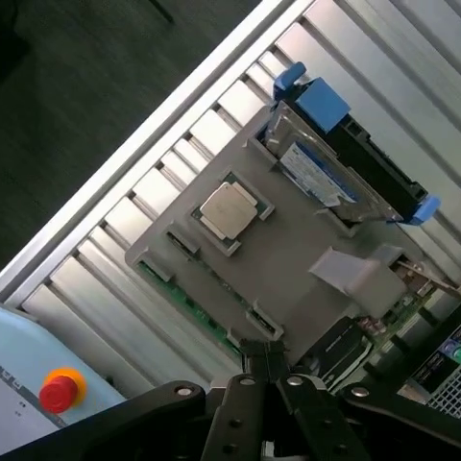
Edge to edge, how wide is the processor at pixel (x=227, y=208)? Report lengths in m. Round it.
about 0.04 m
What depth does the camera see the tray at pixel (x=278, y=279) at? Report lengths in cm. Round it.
about 37 cm
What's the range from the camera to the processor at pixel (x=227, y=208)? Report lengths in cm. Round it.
about 35 cm
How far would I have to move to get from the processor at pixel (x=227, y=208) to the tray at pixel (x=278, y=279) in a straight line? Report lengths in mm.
about 85 mm
